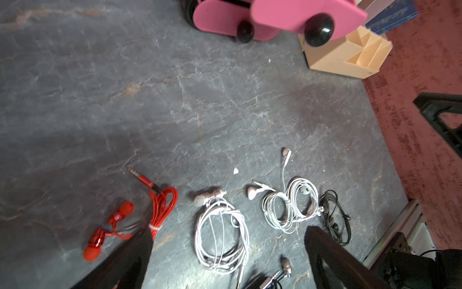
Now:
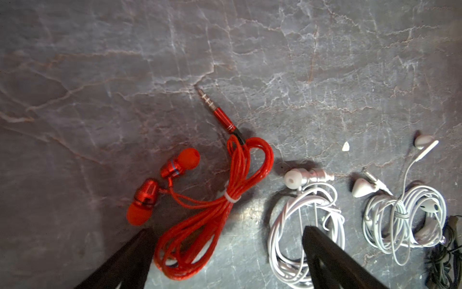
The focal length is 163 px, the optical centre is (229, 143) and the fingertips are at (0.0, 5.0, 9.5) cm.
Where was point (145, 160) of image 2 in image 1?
[99, 218]
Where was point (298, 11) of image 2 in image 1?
[182, 109]
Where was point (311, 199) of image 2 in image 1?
[215, 209]
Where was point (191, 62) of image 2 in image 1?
[121, 153]
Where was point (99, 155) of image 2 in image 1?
[66, 224]
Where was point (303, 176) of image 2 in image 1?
[205, 197]
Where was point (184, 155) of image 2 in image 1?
[123, 207]
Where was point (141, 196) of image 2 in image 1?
[93, 240]
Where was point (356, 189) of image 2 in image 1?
[249, 194]
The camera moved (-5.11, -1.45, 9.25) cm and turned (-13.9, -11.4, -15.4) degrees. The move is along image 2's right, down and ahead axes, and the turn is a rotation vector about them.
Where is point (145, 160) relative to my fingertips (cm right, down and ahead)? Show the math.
Match in image 1: (99, 218)
Lens distortion: small, but non-square pixels can throw off triangulation
Depth ~ 9.5 cm
Right of the camera = (x - centre x) * depth / focal length = (145 - 229) * 9.5 / 163 = -4.9 cm
Down from the camera = (y - centre y) * depth / focal length = (160 - 143) * 9.5 / 163 = 1.0 cm
Offset = (right, down, depth) - fingertips = (-4.9, 1.0, 9.5) - (0.0, 5.0, 9.5) = (-4.9, -4.0, 0.0) cm
Between the fingers? no
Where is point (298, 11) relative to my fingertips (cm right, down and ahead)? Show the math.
Match in image 1: (182, 109)
Lens distortion: small
Corrected for the turn = (182, 109) rotated by (13.9, 11.4, 15.4) degrees = (229, 59)
Disparity in x = 229 - 298 = -69 px
Pixels from centre = 229 - 229 = 0 px
Depth = (focal length * move right - pixels from centre * move ahead) / disparity = (163 * (-5.11) - 0 * 9.25) / (-69) = (-832.93 - 0) / (-69) = -832.93 / (-69) = 12.1 cm
Right of the camera ~ 5.1 cm
Down from the camera ~ -9.2 cm
Offset = (right, down, depth) - fingertips = (5.1, -9.2, 12.1) - (0.0, 5.0, 9.5) = (5.1, -14.2, 2.6) cm
Between the fingers? no
